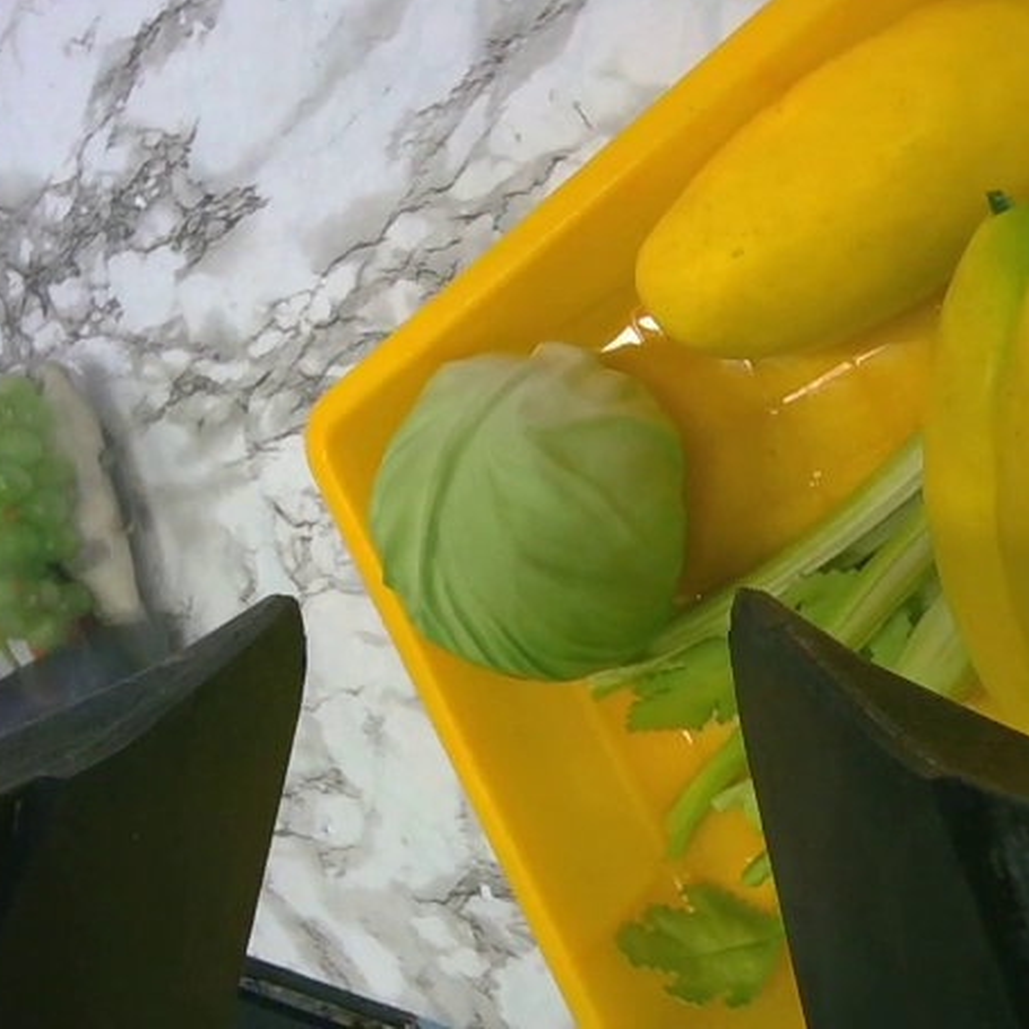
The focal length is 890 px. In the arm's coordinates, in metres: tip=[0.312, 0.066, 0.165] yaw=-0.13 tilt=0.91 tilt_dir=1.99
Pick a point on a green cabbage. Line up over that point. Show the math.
Green cabbage: pixel (528, 507)
Spot straight below the gripper: (800, 497)
Offset right in the picture ≈ -0.044 m
Offset up in the picture ≈ 0.004 m
Picture right, in the arm's axes = (cos(yaw), sin(yaw)) = (cos(-0.13), sin(-0.13)) = (0.992, -0.130)
Picture up, in the arm's axes = (-sin(yaw), cos(yaw)) = (0.130, 0.992)
Move = offset right × picture right + offset up × picture up = -0.044 × (0.992, -0.130) + 0.004 × (0.130, 0.992) = (-0.043, 0.010) m
New position = tip + move = (0.312, 0.066) + (-0.043, 0.010) = (0.269, 0.076) m
Length of the move = √((-0.043)² + 0.010²) = 0.044 m
Lined up already (within 0.02 m)? 0.044 ≥ 0.02, so no
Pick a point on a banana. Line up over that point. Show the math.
Banana: pixel (993, 270)
Spot straight below the gripper: (800, 497)
Offset right in the picture ≈ 0.060 m
Offset up in the picture ≈ 0.058 m
Picture right, in the arm's axes = (cos(yaw), sin(yaw)) = (cos(-0.13), sin(-0.13)) = (0.992, -0.130)
Picture up, in the arm's axes = (-sin(yaw), cos(yaw)) = (0.130, 0.992)
Move = offset right × picture right + offset up × picture up = 0.060 × (0.992, -0.130) + 0.058 × (0.130, 0.992) = (0.067, 0.050) m
New position = tip + move = (0.312, 0.066) + (0.067, 0.050) = (0.379, 0.116) m
Length of the move = √(0.067² + 0.050²) = 0.084 m
Lined up already (within 0.02 m)? 0.084 ≥ 0.02, so no
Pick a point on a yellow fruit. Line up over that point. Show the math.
Yellow fruit: pixel (833, 213)
Spot straight below the gripper: (800, 497)
Offset right in the picture ≈ 0.026 m
Offset up in the picture ≈ 0.073 m
Picture right, in the arm's axes = (cos(yaw), sin(yaw)) = (cos(-0.13), sin(-0.13)) = (0.992, -0.130)
Picture up, in the arm's axes = (-sin(yaw), cos(yaw)) = (0.130, 0.992)
Move = offset right × picture right + offset up × picture up = 0.026 × (0.992, -0.130) + 0.073 × (0.130, 0.992) = (0.035, 0.069) m
New position = tip + move = (0.312, 0.066) + (0.035, 0.069) = (0.347, 0.135) m
Length of the move = √(0.035² + 0.069²) = 0.077 m
Lined up already (within 0.02 m)? 0.077 ≥ 0.02, so no
